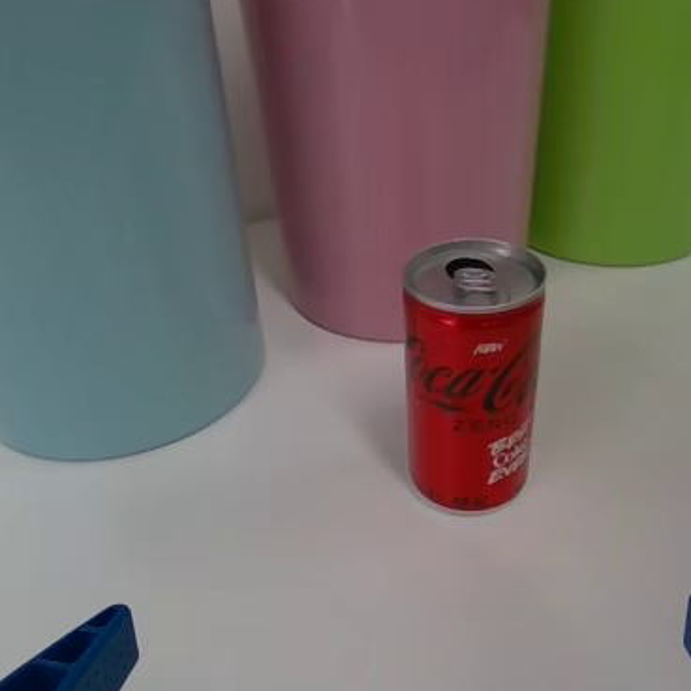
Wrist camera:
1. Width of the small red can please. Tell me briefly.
I'd put it at 4.8 cm.
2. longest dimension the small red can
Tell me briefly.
11.0 cm.
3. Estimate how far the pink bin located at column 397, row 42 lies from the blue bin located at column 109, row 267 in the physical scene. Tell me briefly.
That's roughly 15.3 cm.
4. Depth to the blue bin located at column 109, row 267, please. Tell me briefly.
Roughly 28.8 cm from the viewpoint.
